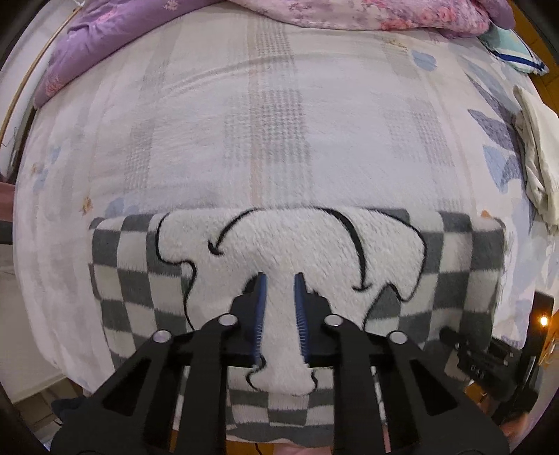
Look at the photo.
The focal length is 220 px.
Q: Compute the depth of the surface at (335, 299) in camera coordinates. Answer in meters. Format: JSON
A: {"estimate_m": 0.185}
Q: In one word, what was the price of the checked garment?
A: Unknown
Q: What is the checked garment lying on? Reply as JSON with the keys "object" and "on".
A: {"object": "checked garment", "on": "bed"}
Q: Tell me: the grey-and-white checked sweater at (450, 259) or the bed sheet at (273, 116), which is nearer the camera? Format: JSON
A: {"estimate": "grey-and-white checked sweater"}
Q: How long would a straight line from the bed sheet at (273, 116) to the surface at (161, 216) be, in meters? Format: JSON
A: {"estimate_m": 0.185}
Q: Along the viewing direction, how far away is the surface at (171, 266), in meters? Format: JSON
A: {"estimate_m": 0.198}
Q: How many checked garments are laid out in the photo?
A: Just one
